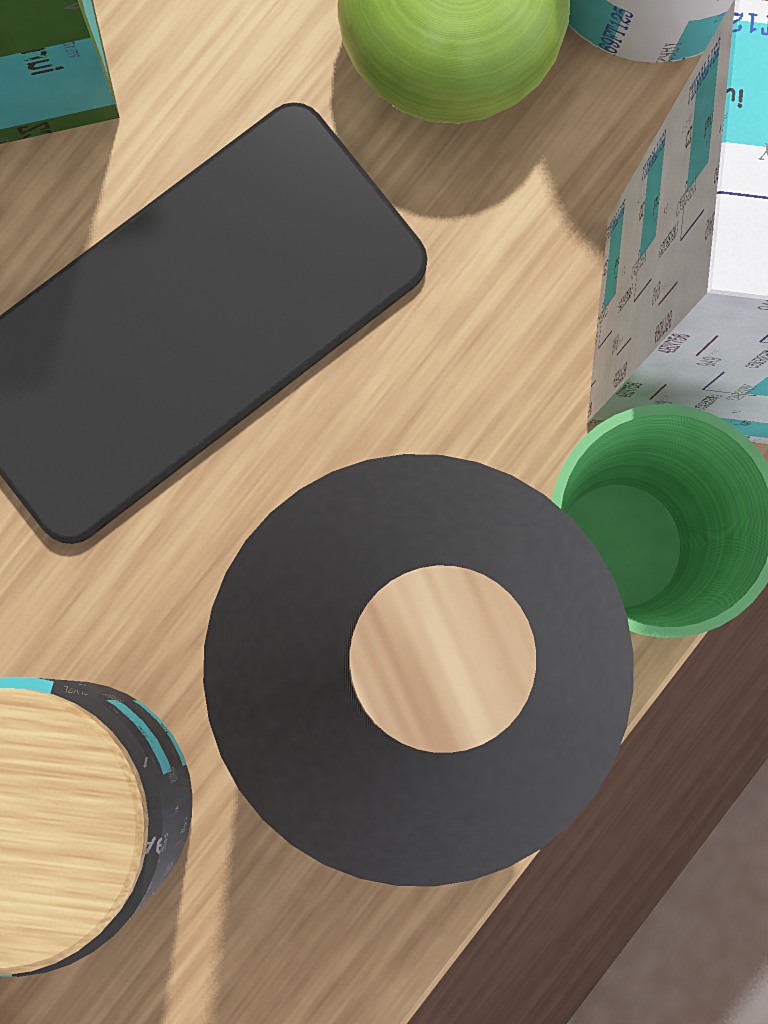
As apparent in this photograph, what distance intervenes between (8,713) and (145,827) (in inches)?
1.82

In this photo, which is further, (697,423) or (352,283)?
(352,283)

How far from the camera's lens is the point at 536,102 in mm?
621

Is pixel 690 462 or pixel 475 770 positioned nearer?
pixel 475 770

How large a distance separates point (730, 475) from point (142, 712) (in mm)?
193

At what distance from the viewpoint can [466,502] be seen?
350 millimetres

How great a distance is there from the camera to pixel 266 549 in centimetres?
35.9

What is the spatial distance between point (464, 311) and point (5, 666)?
0.637 feet

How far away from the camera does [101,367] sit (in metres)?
0.598

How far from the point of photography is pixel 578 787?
0.357 metres

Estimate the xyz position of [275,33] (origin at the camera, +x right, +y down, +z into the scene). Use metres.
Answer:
(-0.037, -0.165, 0.620)

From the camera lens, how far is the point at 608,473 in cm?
58.4

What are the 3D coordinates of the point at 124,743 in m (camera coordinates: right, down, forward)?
(-0.069, 0.062, 0.481)

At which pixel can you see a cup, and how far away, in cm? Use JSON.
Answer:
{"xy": [672, 515], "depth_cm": 60.2}

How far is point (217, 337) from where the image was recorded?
0.600 meters

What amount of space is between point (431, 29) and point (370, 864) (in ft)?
0.972

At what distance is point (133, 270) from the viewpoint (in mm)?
602

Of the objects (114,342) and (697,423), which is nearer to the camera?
(697,423)
